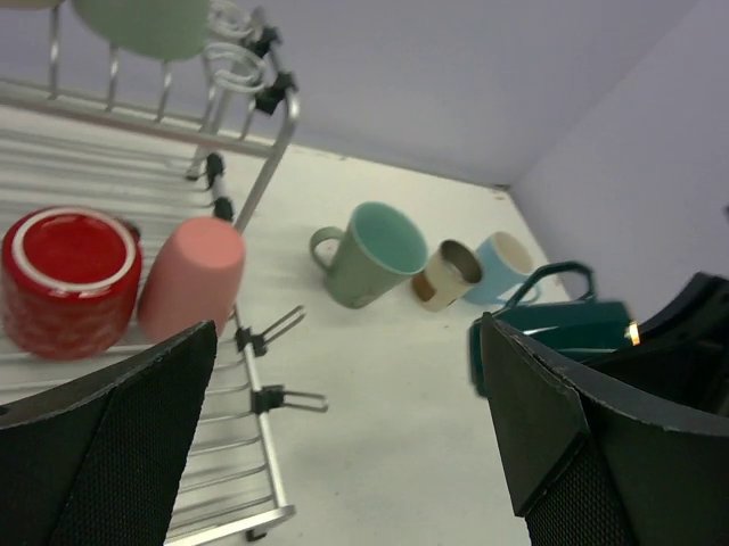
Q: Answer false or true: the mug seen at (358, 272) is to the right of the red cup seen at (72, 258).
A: True.
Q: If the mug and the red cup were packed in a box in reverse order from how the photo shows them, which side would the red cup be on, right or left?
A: Right.
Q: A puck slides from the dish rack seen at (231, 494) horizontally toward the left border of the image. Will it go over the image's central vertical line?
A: No.
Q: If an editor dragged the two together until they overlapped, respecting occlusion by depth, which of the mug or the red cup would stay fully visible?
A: The red cup.
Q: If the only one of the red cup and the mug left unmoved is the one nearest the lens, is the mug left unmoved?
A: No.
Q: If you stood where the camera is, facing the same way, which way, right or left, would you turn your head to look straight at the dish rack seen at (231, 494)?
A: Left.
